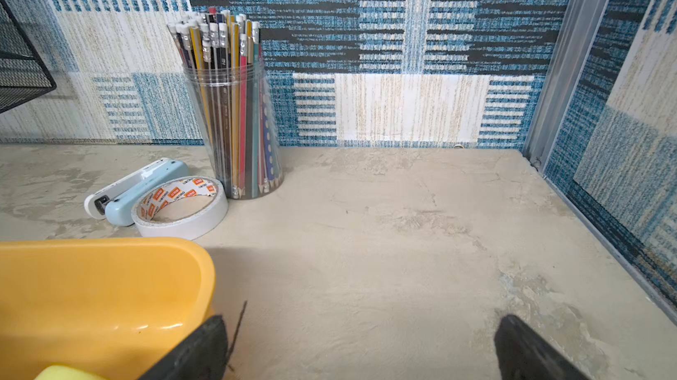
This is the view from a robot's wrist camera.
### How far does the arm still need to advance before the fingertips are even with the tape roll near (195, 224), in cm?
Approx. 17.8 centimeters.

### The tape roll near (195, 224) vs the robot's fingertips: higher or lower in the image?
The tape roll near (195, 224) is higher in the image.

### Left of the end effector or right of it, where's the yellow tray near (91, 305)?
The yellow tray near (91, 305)? left.

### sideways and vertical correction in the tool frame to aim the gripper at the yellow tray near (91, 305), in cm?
It's 21.0 centimeters left and 9.0 centimeters down.

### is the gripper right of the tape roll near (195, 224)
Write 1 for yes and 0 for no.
1

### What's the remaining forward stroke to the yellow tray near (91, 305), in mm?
86 millimeters more.

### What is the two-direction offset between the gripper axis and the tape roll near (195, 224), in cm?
Move 17.9 centimeters left and 8.5 centimeters down.

